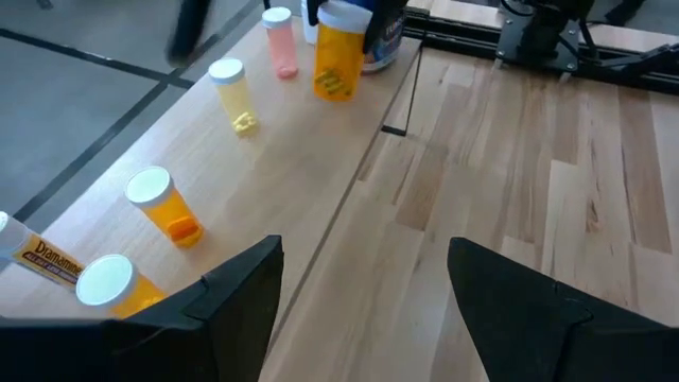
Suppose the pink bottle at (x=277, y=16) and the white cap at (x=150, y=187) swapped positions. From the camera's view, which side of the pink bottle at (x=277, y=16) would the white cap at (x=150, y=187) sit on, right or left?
right
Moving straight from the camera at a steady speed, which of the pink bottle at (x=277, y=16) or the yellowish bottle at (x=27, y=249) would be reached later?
the pink bottle
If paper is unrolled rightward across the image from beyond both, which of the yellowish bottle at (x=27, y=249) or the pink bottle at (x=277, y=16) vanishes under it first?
the yellowish bottle
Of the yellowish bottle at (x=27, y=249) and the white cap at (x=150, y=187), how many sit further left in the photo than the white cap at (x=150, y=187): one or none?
one
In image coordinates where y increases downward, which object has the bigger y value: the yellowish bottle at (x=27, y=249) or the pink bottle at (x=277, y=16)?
the yellowish bottle
